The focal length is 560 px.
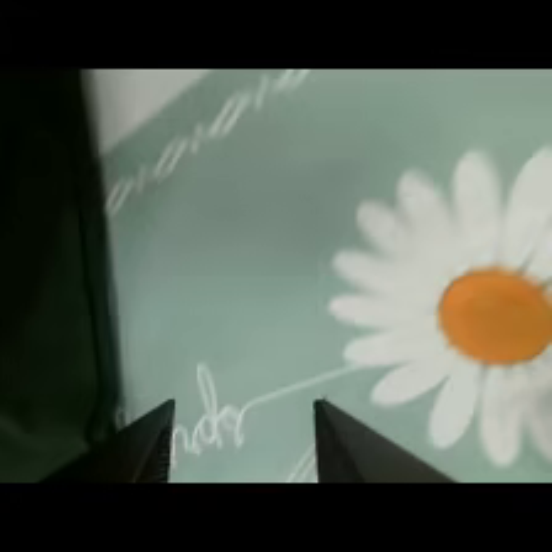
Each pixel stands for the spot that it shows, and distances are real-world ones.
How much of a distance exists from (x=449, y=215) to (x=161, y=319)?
0.147m

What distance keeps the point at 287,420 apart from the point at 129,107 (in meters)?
0.162

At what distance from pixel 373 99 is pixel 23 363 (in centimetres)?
22.5

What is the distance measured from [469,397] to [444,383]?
11mm

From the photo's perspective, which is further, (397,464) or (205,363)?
(205,363)

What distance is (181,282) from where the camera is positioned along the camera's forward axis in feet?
0.892

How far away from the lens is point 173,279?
0.273 meters

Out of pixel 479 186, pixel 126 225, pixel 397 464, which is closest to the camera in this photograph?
pixel 397 464

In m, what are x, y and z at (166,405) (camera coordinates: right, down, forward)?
(-0.024, 0.033, 0.187)

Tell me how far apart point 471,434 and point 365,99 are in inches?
5.50

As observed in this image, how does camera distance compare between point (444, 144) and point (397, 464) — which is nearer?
point (397, 464)

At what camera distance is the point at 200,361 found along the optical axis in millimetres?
286

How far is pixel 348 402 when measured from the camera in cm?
25.4

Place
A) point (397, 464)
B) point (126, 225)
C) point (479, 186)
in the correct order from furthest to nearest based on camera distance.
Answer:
point (126, 225)
point (479, 186)
point (397, 464)

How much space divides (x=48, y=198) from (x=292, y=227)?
0.134 meters

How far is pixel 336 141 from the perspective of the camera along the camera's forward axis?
0.216 metres

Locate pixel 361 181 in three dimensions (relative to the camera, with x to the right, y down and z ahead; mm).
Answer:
(46, -48, 216)

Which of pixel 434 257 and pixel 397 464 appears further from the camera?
pixel 434 257

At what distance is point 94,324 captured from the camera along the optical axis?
0.306 meters

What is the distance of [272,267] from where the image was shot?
0.807 ft

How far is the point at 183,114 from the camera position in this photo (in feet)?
0.788

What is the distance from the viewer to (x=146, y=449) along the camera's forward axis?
152 millimetres

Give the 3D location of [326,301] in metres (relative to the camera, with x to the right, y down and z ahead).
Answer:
(0.037, -0.002, 0.240)
